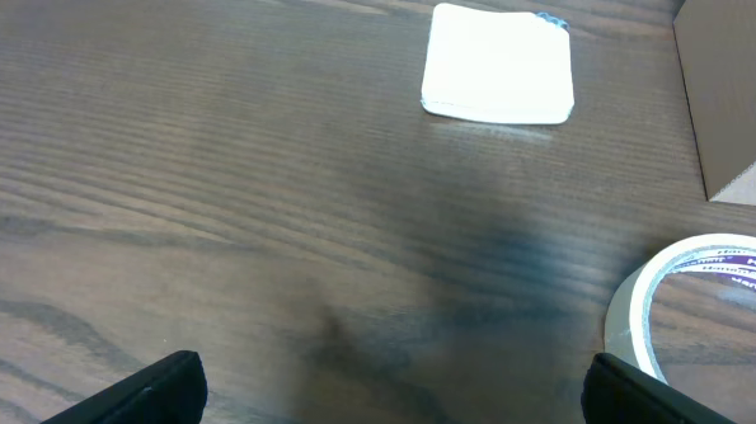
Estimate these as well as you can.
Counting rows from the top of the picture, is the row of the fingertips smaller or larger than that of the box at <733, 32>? larger
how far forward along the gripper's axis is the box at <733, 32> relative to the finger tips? around 14.4 centimeters
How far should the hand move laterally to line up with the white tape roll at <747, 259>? 14.4 centimeters to the right
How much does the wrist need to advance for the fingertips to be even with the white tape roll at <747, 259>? around 7.2 centimeters
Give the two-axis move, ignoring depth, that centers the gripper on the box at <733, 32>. 16.2 centimeters to the right / 7.1 centimeters up
